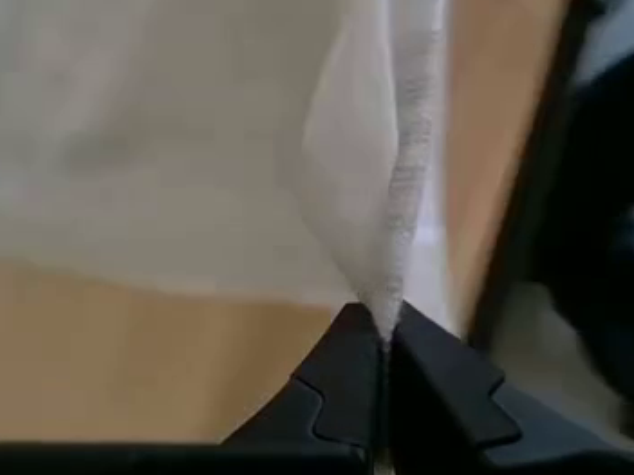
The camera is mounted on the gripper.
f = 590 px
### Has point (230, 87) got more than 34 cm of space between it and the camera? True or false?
false

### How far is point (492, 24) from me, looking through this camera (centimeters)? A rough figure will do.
around 26 cm

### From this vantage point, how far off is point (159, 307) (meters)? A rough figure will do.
around 0.23 m

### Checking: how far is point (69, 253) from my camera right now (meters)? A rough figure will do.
around 0.22 m

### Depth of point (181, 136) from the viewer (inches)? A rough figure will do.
around 9 in

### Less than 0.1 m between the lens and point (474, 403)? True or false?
true

